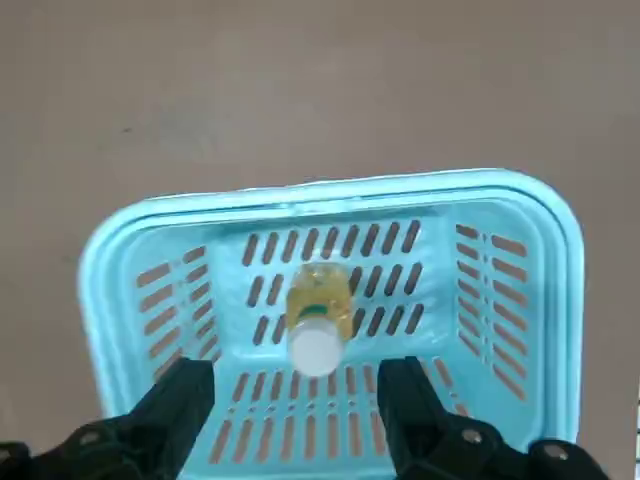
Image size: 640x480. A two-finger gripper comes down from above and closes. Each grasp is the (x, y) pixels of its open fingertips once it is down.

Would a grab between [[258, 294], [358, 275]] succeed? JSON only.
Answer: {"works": false, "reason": "misses"}

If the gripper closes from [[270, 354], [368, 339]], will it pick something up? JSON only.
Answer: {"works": true}

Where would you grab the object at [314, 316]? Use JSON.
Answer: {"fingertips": [[261, 321], [367, 359]]}

